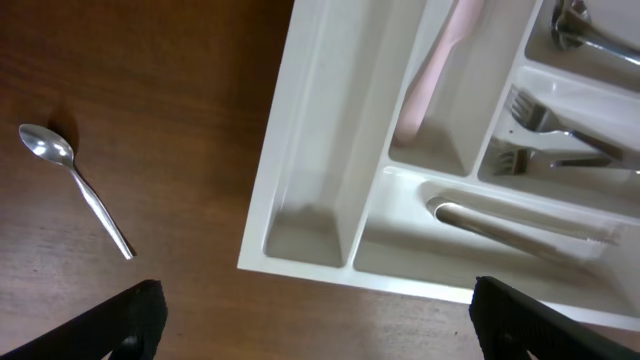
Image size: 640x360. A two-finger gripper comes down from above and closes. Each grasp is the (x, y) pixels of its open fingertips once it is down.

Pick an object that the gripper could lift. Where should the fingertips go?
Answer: [[34, 158], [73, 126]]

